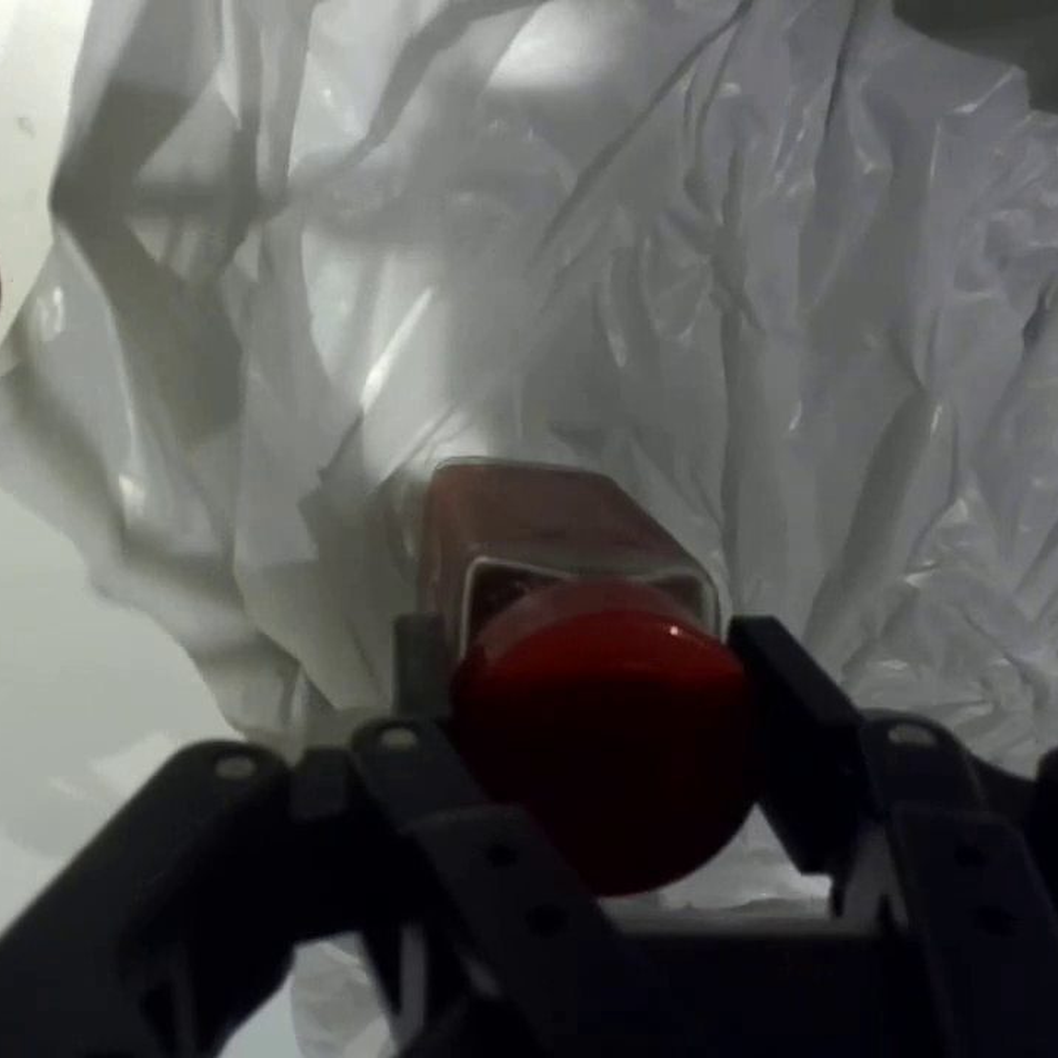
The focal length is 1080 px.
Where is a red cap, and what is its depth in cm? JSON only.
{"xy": [601, 692], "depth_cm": 14.3}
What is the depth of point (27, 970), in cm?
8.8
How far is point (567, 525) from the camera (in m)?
0.19
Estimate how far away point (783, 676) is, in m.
0.15
